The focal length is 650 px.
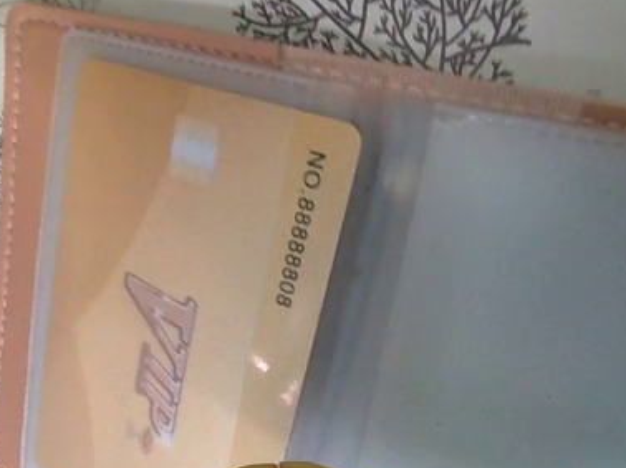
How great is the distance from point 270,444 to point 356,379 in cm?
2.0

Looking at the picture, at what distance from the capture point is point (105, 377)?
0.418 ft

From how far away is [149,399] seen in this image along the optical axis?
12.3 cm

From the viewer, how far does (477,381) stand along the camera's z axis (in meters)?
0.101

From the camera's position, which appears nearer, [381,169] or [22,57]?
[381,169]

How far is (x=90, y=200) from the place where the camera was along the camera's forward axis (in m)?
0.122

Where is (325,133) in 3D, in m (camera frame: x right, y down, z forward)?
(0.002, -0.015, 0.100)

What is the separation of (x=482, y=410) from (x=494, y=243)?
1.04 inches

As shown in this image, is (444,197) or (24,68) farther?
(24,68)

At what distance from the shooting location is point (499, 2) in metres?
0.092

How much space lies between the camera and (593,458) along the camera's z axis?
3.79 inches

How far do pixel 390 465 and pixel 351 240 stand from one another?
0.127 ft

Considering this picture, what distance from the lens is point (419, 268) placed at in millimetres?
102

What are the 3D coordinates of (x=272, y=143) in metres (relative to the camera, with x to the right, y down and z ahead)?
(-0.007, -0.015, 0.104)

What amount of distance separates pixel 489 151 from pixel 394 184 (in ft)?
0.049

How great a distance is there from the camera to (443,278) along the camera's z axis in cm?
10.1

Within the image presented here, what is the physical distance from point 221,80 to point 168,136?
0.045 feet

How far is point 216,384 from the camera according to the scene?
115 millimetres

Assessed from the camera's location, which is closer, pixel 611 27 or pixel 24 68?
pixel 611 27

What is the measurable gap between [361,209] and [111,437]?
71 mm

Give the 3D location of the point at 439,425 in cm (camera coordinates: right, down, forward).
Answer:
(2.0, 3.1, 10.5)
